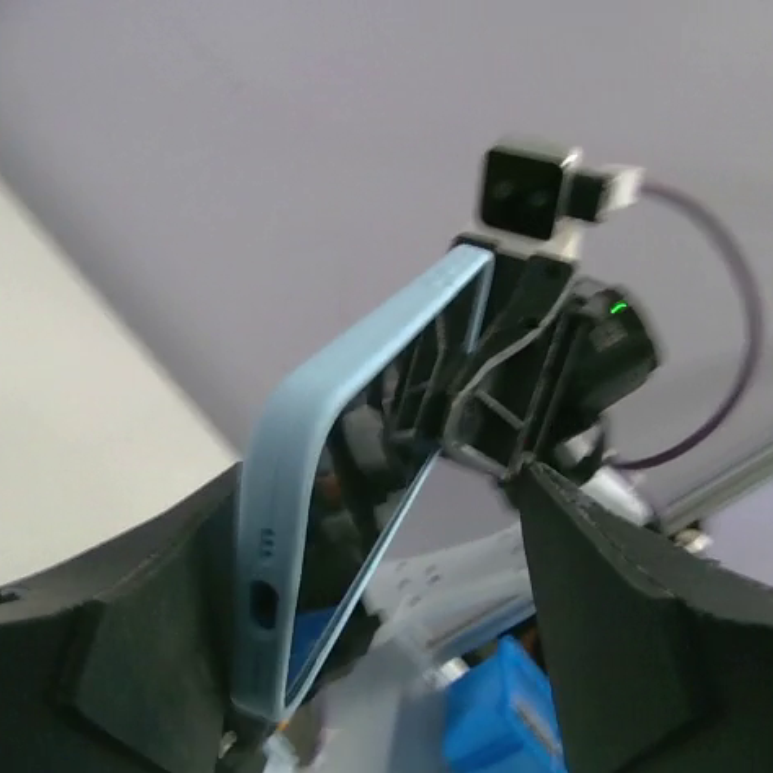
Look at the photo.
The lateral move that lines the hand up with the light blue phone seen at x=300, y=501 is 13 millimeters left.
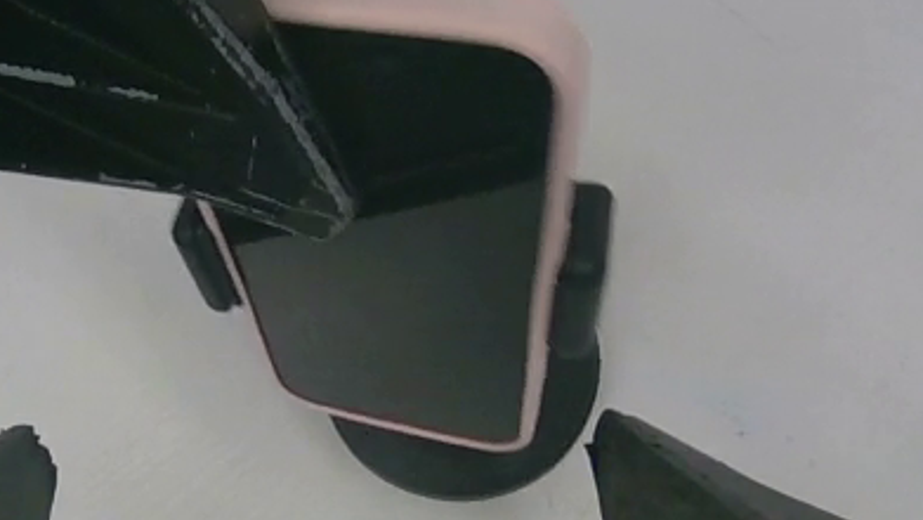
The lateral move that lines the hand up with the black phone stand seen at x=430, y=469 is 40 millimeters right.
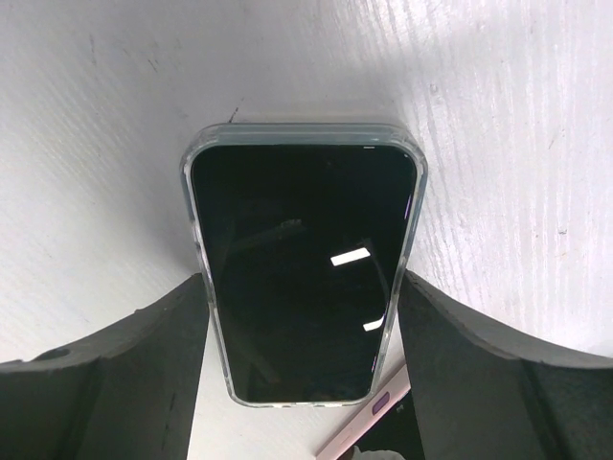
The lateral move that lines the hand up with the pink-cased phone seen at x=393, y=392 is 46 millimeters right.
